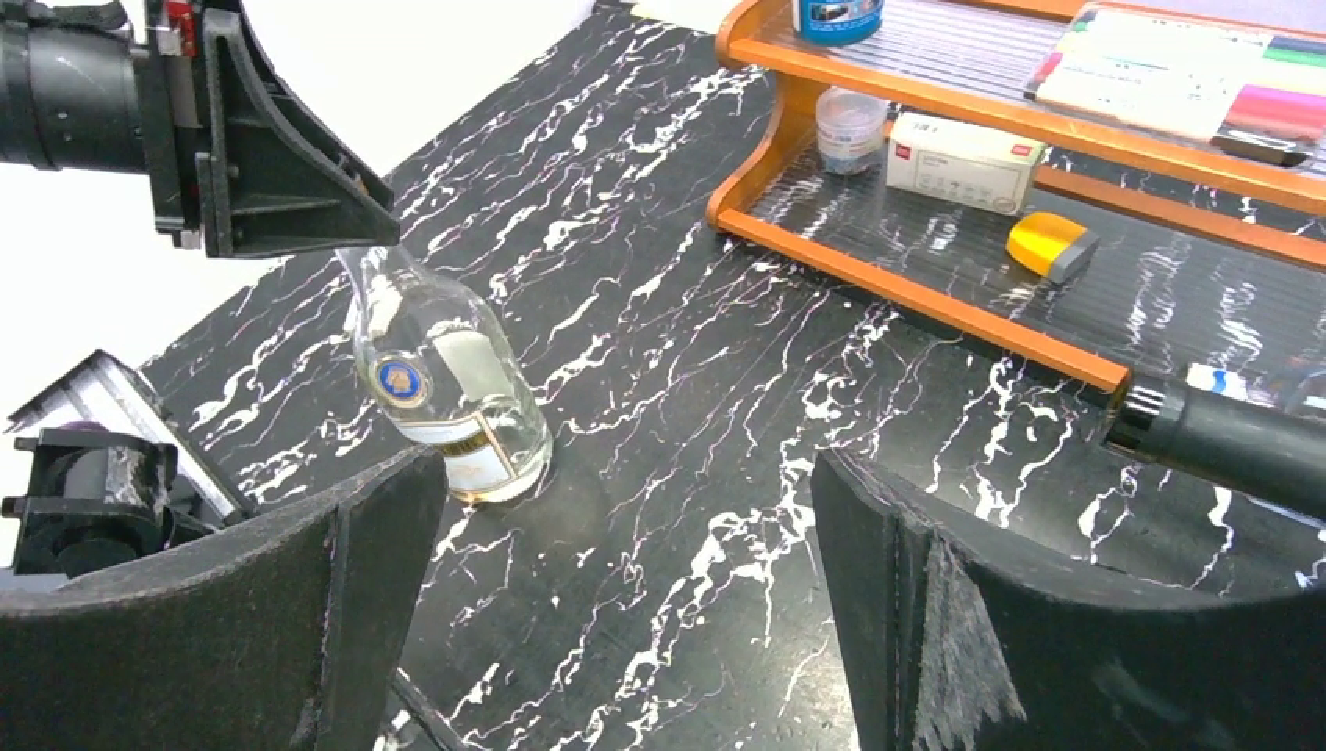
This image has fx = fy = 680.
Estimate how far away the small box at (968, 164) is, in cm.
51.5
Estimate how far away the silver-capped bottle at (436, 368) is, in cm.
38.5
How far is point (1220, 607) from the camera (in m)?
0.043
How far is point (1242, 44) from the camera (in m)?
0.387
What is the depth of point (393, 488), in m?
0.122
